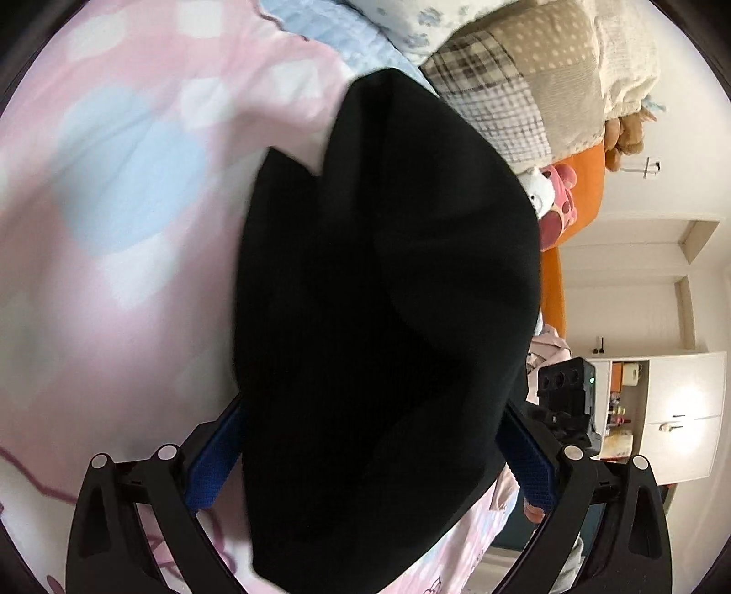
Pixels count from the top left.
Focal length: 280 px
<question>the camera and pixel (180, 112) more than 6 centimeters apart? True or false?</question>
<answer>True</answer>
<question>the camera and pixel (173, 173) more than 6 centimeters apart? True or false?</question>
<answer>True</answer>
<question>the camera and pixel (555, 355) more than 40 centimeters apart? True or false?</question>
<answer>True</answer>
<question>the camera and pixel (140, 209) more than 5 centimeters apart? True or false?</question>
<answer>True</answer>
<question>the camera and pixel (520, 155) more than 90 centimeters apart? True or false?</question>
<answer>False</answer>
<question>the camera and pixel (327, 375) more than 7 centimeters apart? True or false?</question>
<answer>True</answer>
